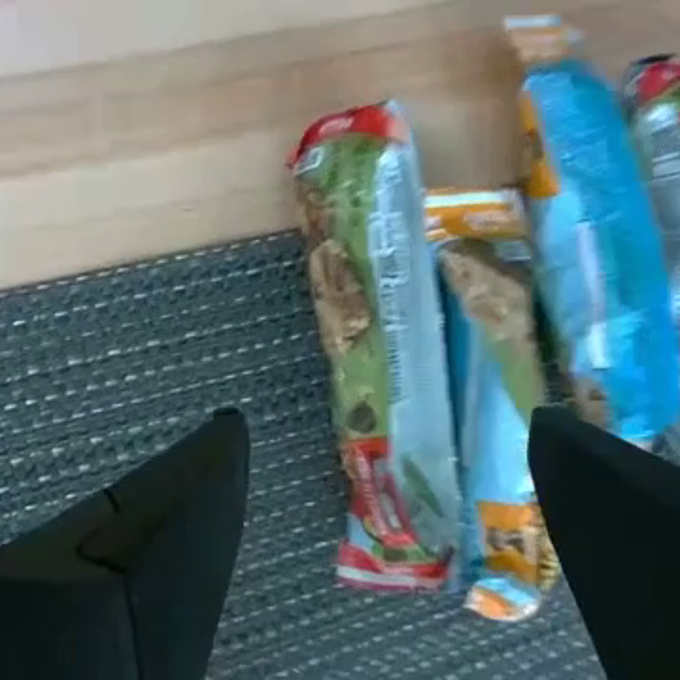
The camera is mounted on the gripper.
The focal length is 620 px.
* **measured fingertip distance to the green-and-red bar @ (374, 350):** 4.9 cm
